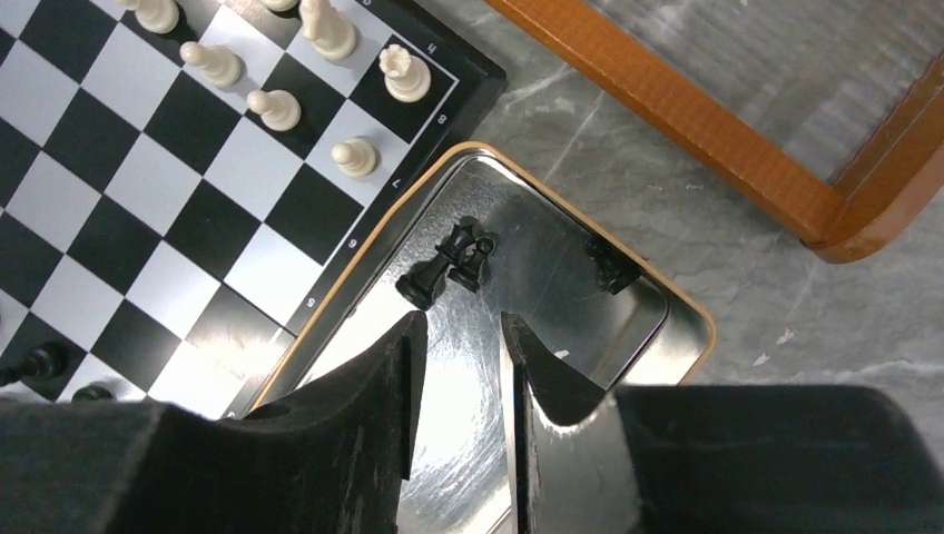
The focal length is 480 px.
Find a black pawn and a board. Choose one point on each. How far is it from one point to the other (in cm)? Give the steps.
Black pawn: at (463, 275), depth ≈ 20.6 cm
Board: at (188, 219), depth ≈ 20.5 cm
Difference in the image plane ≈ 12.0 cm
Depth difference = 20.6 − 20.5 = 0.1 cm
Total distance = √(difference in the image plane² + depth difference²) = √(12.0² + 0.1²) = 12.0 cm
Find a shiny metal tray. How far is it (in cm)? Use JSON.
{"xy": [633, 336], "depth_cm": 21.5}
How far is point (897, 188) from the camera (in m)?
0.17
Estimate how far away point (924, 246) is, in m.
0.21
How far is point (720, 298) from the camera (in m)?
0.21
